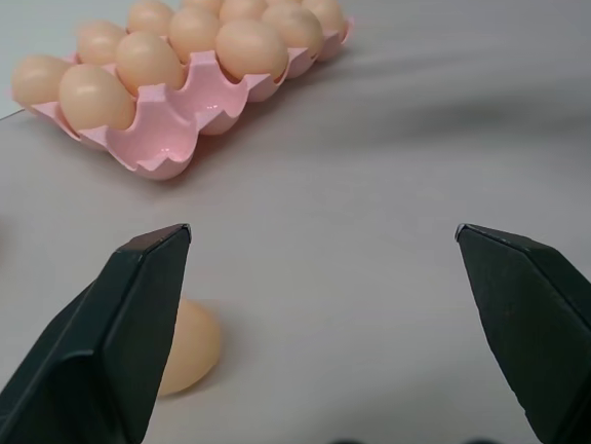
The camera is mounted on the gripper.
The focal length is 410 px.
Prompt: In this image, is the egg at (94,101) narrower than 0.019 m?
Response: no

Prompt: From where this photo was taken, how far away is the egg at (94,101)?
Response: 22.7 cm

